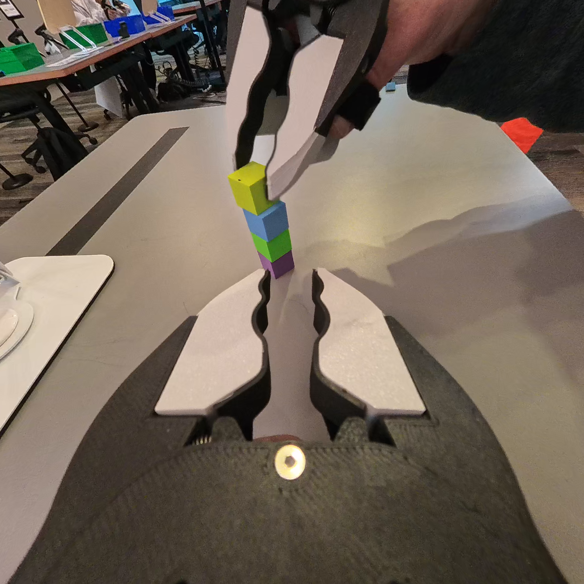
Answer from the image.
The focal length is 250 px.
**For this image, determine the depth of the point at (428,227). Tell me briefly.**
Close to 265 millimeters.

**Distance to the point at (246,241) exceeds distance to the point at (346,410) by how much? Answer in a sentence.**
Depth difference is 222 millimeters.

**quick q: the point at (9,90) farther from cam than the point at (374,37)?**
Yes

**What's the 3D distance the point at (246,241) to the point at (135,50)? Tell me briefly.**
Best guess: 2886 millimeters.

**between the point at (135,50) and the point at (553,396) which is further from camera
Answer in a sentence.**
It would be the point at (135,50).

